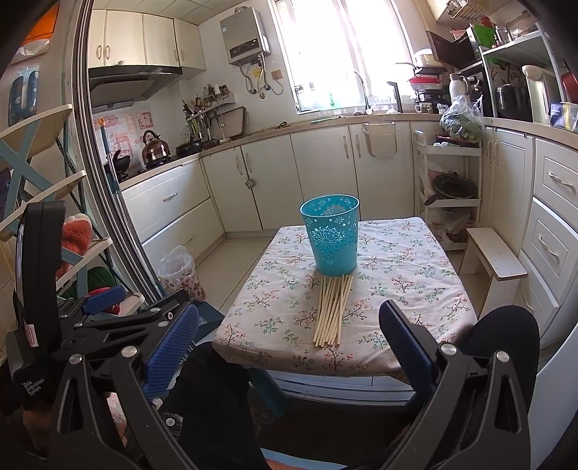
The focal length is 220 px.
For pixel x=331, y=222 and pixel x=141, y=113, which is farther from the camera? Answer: Pixel x=141, y=113.
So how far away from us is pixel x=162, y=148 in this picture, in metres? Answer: 1.37 m.
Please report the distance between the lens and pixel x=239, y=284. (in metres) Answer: 1.29 m.
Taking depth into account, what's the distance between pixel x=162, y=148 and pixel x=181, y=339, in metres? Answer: 1.75 m.
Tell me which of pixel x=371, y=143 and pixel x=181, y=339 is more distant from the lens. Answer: Pixel x=371, y=143.
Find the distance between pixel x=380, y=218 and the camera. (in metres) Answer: 1.35 m.
